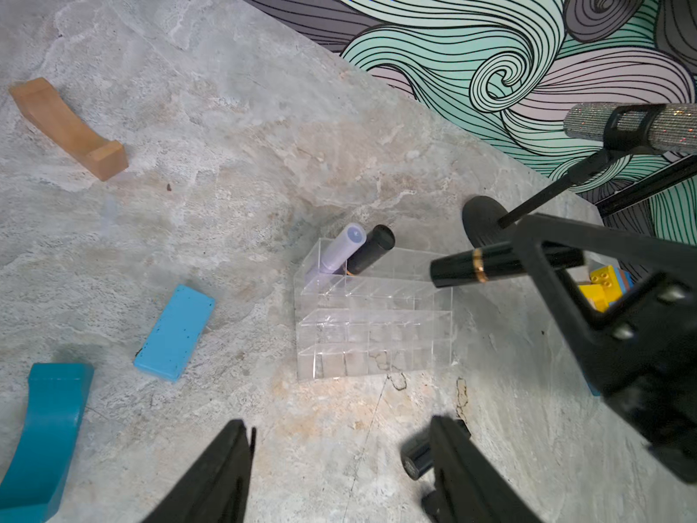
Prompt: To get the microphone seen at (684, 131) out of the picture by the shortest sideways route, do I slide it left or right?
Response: right

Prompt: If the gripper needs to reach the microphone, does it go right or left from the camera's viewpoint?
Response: right

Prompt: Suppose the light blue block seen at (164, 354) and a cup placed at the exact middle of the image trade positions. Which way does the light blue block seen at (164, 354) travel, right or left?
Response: right

